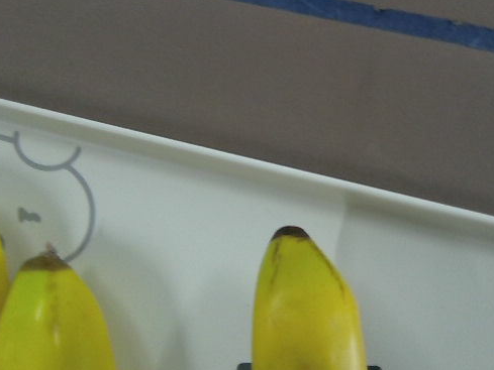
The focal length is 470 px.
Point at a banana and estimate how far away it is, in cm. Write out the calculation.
Location: (307, 330)
Edges: (255, 303), (356, 303)
Size in pixels = 356 - 255 = 101 px
True size: about 3.0 cm
Distance from the camera = focal length * true size / size in pixels = 470 * 3.0 / 101 = 14.0 cm
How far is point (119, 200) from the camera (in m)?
0.195
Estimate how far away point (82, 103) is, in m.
0.204
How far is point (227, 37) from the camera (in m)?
0.202
